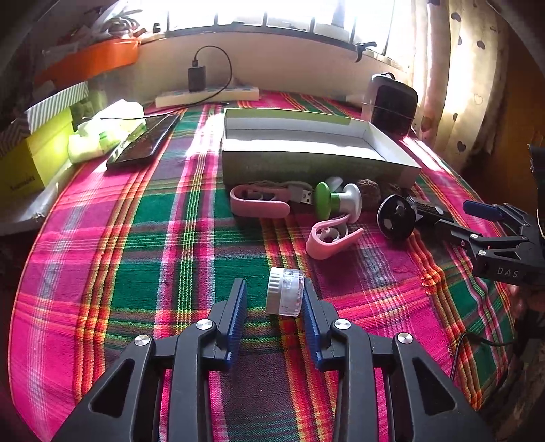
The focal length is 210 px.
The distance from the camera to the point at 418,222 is 185 millimetres.
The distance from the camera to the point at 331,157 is 188 millimetres.
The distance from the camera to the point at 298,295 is 102 millimetres.
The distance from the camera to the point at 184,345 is 63 millimetres.
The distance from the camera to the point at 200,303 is 119 millimetres.
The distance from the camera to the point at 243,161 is 175 millimetres.
